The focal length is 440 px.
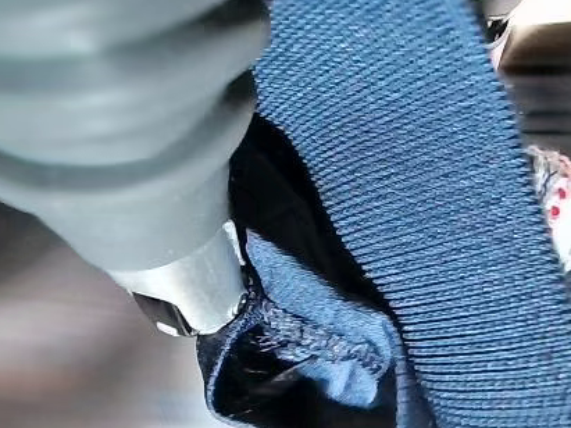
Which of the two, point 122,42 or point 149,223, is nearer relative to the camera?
point 122,42

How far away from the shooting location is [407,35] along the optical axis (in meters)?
0.069

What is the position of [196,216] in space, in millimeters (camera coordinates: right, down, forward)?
(-15, 0, 75)

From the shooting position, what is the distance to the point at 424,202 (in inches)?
2.78

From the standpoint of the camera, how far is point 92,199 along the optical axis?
0.065 metres

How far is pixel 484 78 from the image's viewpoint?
0.219 feet

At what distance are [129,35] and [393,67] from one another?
0.040m

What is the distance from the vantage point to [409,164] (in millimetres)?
71

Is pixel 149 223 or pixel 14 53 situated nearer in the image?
pixel 14 53

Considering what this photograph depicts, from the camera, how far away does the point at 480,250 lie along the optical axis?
68mm

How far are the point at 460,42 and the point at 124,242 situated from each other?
62mm

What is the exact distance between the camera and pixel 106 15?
48mm

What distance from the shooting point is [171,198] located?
0.227 feet

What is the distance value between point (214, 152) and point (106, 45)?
0.068 ft

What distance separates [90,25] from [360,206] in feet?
0.156

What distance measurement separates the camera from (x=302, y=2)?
0.072 meters

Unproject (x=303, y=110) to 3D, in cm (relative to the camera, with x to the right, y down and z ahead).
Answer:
(0.3, -1.8, 7.9)

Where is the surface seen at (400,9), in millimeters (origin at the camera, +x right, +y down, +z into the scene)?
(18, -31, 68)

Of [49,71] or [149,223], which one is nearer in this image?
[49,71]
